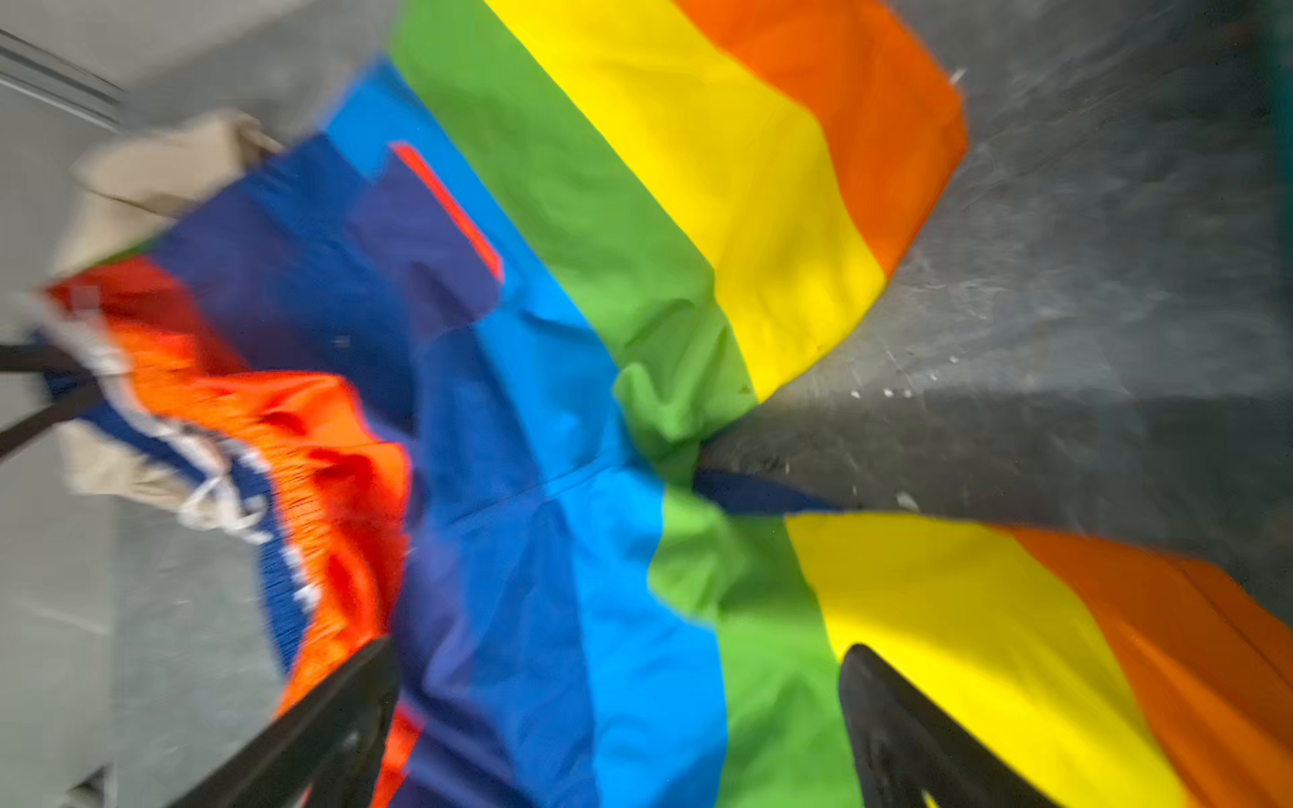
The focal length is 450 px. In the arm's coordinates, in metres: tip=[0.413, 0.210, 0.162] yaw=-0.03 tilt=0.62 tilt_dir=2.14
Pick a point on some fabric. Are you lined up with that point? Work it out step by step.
Fabric: pixel (433, 349)
Going straight down, the gripper lands at: (729, 516)
Error right in the picture ≈ -0.162 m
Error up in the picture ≈ 0.085 m
Picture right, in the arm's axes = (cos(yaw), sin(yaw)) = (cos(-0.03), sin(-0.03)) = (1.000, -0.030)
Picture up, in the arm's axes = (-sin(yaw), cos(yaw)) = (0.030, 1.000)
Move = error right * picture right + error up * picture up = -0.162 * (1.000, -0.030) + 0.085 * (0.030, 1.000) = (-0.159, 0.090) m
Target = tip + move = (0.413, 0.210) + (-0.159, 0.090) = (0.254, 0.300) m
Length of the move = sqrt((-0.159)^2 + 0.090^2) = 0.183 m
Lined up (within 0.02 m)? 0.183 >= 0.02, so no
